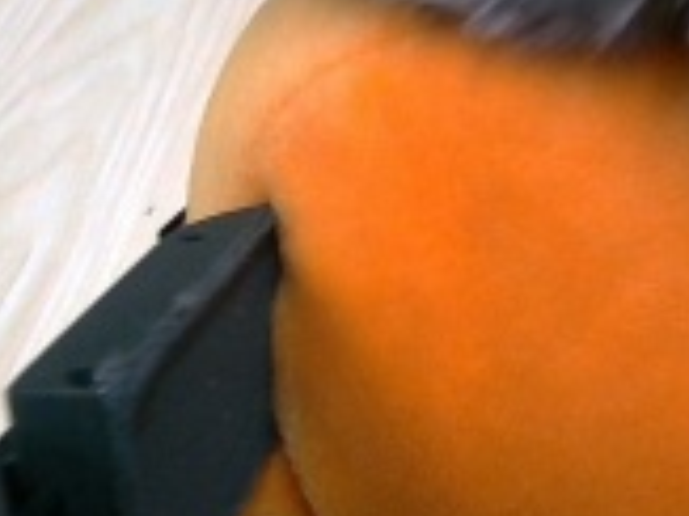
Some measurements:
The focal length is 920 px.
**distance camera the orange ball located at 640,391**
~7.8 cm

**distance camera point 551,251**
~7.9 cm

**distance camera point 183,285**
~8.0 cm

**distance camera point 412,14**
~8.0 cm

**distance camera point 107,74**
~25.3 cm

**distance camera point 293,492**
~9.7 cm

